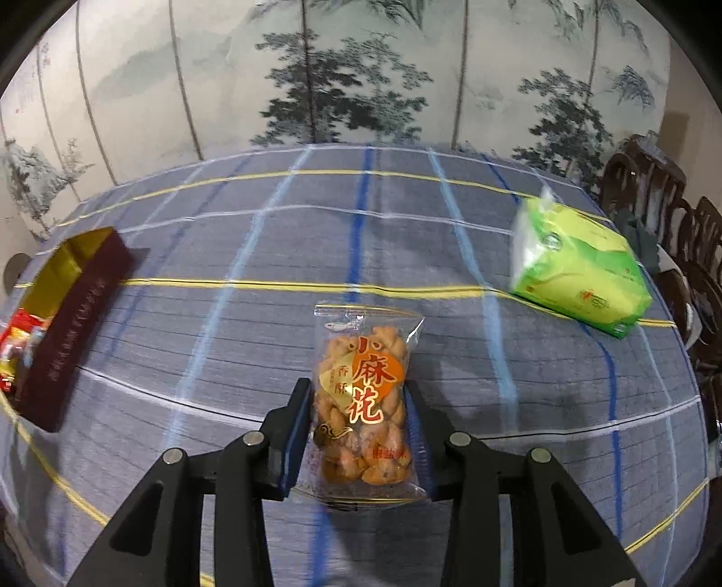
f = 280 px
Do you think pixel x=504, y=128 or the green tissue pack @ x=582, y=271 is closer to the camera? green tissue pack @ x=582, y=271
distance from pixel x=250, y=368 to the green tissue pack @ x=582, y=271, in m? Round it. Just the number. 0.25
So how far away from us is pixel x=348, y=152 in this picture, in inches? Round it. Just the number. 15
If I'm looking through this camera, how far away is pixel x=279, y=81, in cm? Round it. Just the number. 62
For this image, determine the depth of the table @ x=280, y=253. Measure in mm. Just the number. 234
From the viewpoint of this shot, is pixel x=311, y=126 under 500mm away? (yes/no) No.
